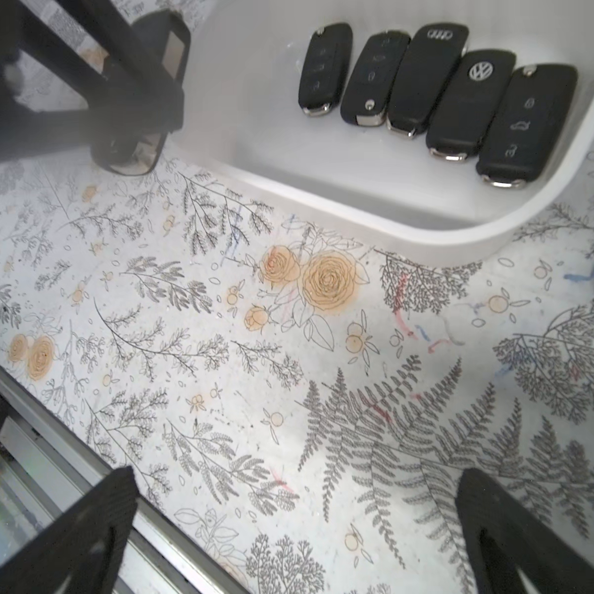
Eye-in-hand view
Along the horizontal axis, is the car key @ 526,126 right of the end effector? Write 1 for yes and 0 for no. 1
In terms of the image's left and right, which way does the car key @ 526,126 go to reach the small flip key @ 381,56? left
Should the slim dark key @ 470,100 be moved right in order to line up with the stationary gripper? Write 1 for yes and 0 for no. 0
